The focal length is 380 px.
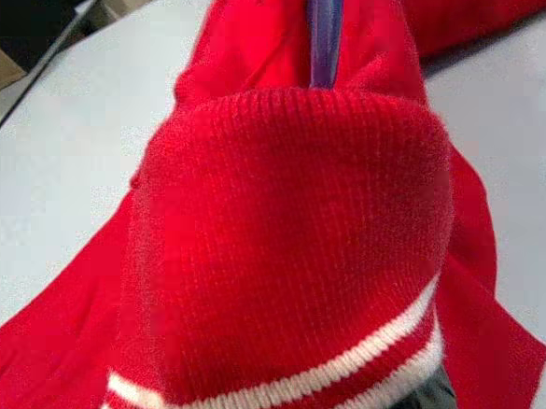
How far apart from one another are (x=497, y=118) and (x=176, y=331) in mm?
198

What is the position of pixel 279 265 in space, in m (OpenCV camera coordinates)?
(0.001, 0.009, 0.054)

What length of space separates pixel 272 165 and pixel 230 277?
17 mm

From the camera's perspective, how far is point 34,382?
0.214m

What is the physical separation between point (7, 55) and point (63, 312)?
0.697 m

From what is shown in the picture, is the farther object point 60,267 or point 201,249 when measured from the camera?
point 60,267

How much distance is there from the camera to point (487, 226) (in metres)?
0.161

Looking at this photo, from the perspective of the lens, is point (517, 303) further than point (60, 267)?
No

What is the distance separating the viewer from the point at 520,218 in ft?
0.523

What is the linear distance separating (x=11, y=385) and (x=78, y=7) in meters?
0.928

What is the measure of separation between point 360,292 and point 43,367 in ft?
0.772

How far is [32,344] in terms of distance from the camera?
238 millimetres

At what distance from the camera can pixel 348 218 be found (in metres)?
0.054

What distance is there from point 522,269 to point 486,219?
0.080ft

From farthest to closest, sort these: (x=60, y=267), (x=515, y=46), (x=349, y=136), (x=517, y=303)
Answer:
(x=60, y=267) → (x=515, y=46) → (x=517, y=303) → (x=349, y=136)

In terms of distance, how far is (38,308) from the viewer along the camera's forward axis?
0.857 feet

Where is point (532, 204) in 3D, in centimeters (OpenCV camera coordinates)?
(11.1, 0.0, 16.1)

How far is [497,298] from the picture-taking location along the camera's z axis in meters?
0.145

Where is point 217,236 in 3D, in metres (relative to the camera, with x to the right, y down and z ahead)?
(-0.008, 0.005, 0.053)

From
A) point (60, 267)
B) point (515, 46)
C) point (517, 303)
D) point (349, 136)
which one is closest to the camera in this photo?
point (349, 136)

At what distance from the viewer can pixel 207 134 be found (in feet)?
0.172

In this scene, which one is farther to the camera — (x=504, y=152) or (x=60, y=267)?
(x=60, y=267)

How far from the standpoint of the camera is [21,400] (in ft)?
0.686
